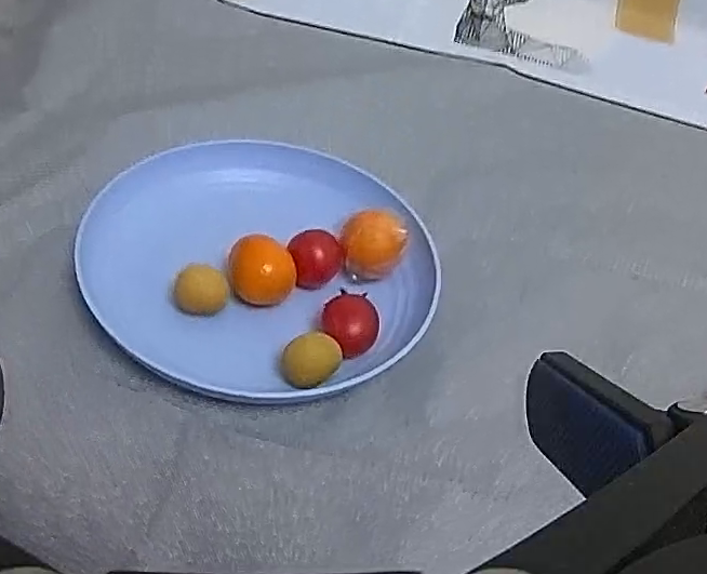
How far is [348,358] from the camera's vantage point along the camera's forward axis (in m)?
0.41

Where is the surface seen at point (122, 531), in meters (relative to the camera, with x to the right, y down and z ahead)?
(-0.097, 0.108, 0.330)

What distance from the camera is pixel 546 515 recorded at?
0.36 meters

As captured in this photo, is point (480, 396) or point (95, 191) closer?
point (480, 396)

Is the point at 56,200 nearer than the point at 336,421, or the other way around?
the point at 336,421

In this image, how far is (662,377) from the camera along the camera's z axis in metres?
0.43

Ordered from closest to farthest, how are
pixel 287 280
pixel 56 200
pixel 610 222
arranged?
pixel 287 280 < pixel 56 200 < pixel 610 222

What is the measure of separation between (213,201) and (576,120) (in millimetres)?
298

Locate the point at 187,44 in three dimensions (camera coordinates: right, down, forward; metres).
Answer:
(-0.130, -0.191, 0.610)

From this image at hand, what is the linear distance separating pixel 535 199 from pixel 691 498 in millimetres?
469

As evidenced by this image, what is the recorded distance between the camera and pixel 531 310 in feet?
1.50

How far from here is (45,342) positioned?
1.279 ft

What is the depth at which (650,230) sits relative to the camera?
0.52 m

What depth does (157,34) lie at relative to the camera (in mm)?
612

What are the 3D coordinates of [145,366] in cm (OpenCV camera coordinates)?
(-10.2, 4.1, 39.0)

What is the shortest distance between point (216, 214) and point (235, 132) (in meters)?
0.08

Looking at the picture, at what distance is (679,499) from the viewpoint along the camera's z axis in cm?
7.7

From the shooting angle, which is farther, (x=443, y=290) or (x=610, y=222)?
(x=610, y=222)

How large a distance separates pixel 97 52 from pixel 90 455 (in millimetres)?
351

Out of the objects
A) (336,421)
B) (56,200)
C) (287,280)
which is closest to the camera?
(336,421)

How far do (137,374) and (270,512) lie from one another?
98mm

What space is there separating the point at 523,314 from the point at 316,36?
0.32 meters

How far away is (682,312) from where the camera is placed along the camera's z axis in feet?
1.54
